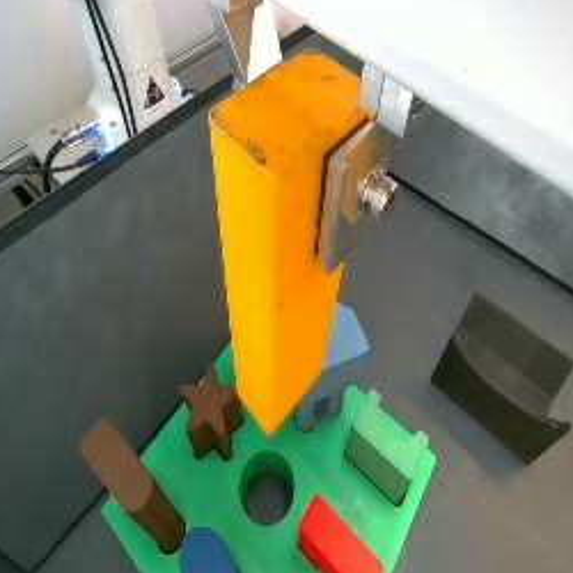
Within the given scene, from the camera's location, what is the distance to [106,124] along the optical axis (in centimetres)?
56.3

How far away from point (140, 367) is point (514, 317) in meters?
0.487

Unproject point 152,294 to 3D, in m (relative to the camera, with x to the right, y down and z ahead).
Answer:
(-0.154, 0.007, 0.409)

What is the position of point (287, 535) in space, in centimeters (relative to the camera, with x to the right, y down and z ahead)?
(0.1, 16.7, 31.9)

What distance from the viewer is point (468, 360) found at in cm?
39.0

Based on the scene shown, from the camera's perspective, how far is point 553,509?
1.238ft

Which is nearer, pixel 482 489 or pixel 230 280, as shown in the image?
pixel 230 280

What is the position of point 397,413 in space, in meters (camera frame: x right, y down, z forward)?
(0.131, 0.113, 0.427)

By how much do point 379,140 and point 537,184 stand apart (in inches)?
21.07

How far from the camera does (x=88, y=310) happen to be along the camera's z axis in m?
0.370

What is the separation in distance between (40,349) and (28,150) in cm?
52.2

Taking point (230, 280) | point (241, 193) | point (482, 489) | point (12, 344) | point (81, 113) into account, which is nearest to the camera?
point (241, 193)

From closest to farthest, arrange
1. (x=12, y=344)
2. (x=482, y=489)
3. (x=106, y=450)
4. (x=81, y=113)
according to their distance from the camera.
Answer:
(x=106, y=450)
(x=12, y=344)
(x=482, y=489)
(x=81, y=113)

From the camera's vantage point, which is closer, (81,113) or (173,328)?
(173,328)

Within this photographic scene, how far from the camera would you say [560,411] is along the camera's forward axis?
16.88 inches

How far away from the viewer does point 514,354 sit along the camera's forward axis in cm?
44.8

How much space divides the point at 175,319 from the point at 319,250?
31.8cm

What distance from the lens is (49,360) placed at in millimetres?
350

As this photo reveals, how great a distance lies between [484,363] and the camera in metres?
0.452

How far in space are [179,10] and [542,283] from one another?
3.047 ft

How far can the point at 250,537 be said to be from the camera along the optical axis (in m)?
0.318

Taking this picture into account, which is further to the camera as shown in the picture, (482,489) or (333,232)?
(482,489)

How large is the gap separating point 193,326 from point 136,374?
0.077 metres
